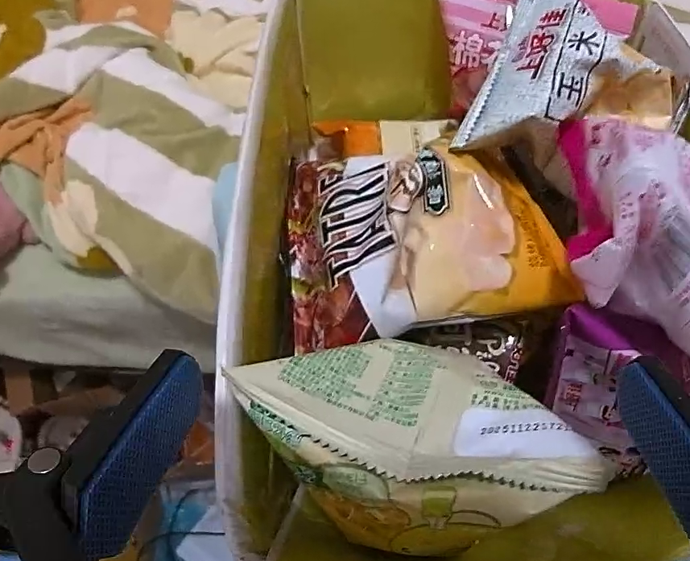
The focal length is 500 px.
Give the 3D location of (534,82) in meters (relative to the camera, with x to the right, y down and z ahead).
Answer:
(0.076, -0.080, 0.178)

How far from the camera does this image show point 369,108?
32.5cm

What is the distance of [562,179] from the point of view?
0.20 metres

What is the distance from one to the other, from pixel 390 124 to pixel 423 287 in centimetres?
12.9

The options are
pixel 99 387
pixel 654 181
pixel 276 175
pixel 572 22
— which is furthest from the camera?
pixel 99 387

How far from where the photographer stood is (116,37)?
59.7cm

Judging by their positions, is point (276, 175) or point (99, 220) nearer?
point (276, 175)

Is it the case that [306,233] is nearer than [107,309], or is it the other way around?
[306,233]

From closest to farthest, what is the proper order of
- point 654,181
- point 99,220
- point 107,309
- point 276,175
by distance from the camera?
point 654,181 < point 276,175 < point 99,220 < point 107,309

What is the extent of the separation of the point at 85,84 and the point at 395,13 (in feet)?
1.70

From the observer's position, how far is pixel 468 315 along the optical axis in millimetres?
191

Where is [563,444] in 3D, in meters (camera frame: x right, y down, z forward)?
(0.060, 0.049, 0.126)

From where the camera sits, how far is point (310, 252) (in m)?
0.21

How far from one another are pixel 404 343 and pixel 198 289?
377 mm

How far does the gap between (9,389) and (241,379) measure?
3.198ft

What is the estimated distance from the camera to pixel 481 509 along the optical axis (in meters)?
0.12

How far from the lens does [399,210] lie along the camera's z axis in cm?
19.0

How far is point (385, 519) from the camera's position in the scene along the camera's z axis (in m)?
0.13

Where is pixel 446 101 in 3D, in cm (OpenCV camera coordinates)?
(7.0, -12.5, 32.5)

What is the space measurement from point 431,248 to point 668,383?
114mm

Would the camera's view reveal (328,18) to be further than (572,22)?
Yes

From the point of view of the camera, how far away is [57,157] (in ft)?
1.82
